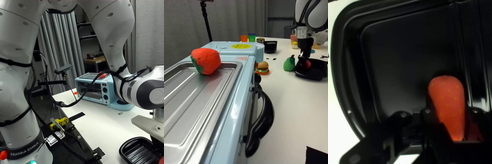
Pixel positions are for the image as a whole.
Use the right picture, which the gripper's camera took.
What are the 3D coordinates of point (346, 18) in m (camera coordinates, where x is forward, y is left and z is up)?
(0.154, 0.058, 0.058)

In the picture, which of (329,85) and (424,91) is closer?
(424,91)

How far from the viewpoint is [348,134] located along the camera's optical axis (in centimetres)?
21.5

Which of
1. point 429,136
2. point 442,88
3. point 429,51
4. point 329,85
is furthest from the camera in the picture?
point 329,85

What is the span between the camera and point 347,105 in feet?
0.580

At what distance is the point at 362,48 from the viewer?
0.181 m

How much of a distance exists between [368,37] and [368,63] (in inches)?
1.12

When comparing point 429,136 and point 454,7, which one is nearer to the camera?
point 429,136

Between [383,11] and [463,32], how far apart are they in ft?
0.253

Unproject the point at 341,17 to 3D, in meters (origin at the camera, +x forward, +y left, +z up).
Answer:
(0.155, 0.063, 0.060)

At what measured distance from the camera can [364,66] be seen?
0.185m

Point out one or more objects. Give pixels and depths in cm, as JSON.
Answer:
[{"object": "black plate", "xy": [400, 57], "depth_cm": 17.6}, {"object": "orange plushie", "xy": [447, 95], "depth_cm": 14.4}]

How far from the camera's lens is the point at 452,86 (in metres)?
0.147

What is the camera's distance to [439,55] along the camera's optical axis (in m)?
0.166

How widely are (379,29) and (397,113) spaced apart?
9.7 centimetres

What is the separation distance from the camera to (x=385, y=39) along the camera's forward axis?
175mm

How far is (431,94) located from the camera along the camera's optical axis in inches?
6.00

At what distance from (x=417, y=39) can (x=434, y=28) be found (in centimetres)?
2.0
